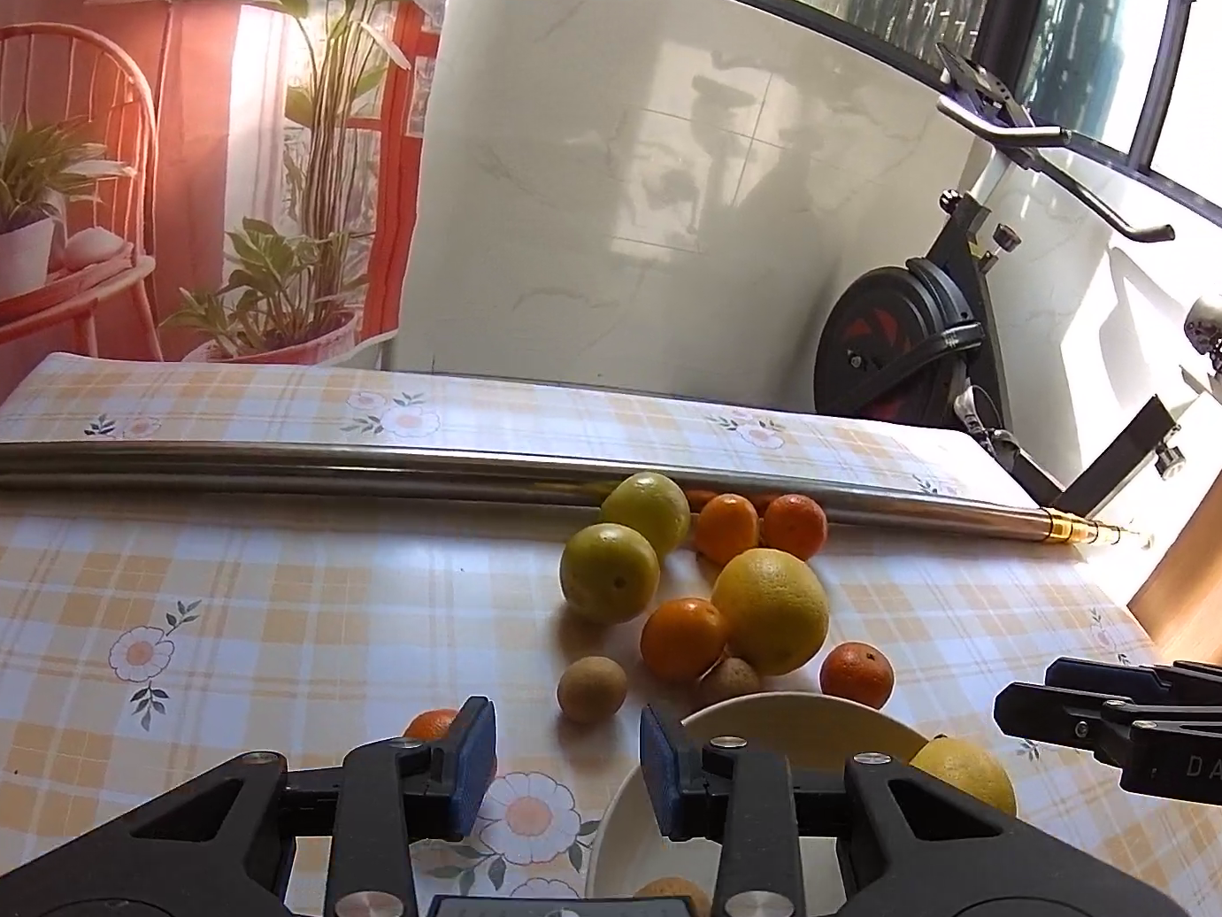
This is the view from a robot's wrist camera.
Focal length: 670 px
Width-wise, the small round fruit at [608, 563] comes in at 0.045m.
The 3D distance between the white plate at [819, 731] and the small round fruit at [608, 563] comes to 0.121m.
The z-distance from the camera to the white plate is 0.269m.
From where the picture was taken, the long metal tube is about 0.312m away.
